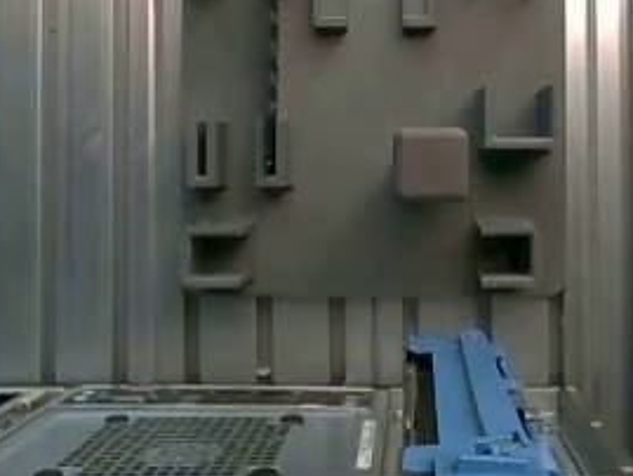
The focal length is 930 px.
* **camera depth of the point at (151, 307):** 52.3 cm
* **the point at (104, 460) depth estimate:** 38.9 cm
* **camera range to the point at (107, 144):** 52.2 cm
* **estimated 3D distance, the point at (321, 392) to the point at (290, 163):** 12.1 cm
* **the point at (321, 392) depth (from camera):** 49.7 cm
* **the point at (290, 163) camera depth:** 50.2 cm
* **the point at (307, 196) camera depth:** 50.3 cm
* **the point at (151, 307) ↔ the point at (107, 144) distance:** 9.2 cm
